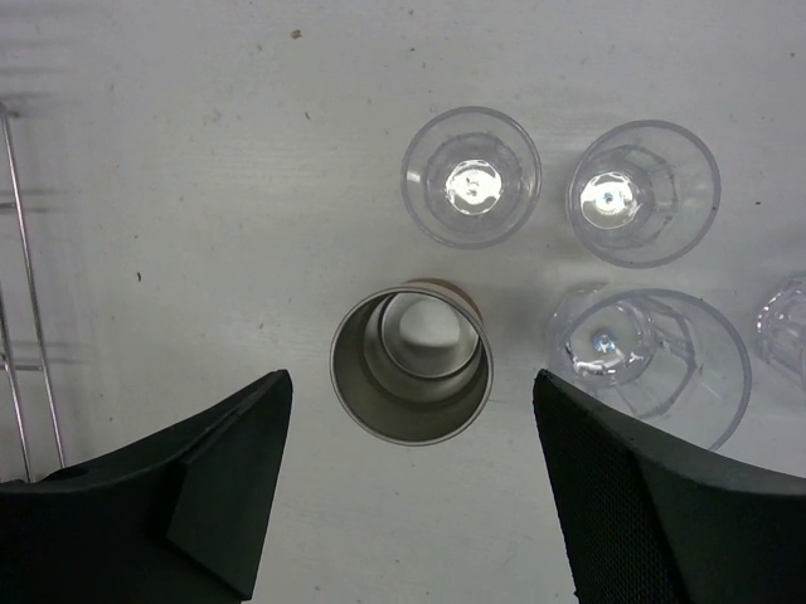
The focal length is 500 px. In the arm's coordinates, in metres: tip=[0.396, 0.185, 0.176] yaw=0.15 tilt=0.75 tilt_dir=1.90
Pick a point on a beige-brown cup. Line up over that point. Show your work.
Beige-brown cup: at (409, 352)
Spot straight below the gripper: (453, 302)
Error right in the picture: about -0.027 m
Error up in the picture: about -0.033 m
Picture right, in the arm's axes = (cos(yaw), sin(yaw)) = (cos(0.15), sin(0.15)) = (0.989, 0.149)
Picture up, in the arm's axes = (-sin(yaw), cos(yaw)) = (-0.149, 0.989)
Move = error right * picture right + error up * picture up = -0.027 * (0.989, 0.149) + (-0.033) * (-0.149, 0.989) = (-0.022, -0.037) m
New position = tip + move = (0.396, 0.185) + (-0.022, -0.037) = (0.374, 0.148) m
Distance to move = sqrt((-0.022)^2 + (-0.037)^2) = 0.043 m
Already lined up (within 0.02 m)? 0.043 >= 0.02, so no
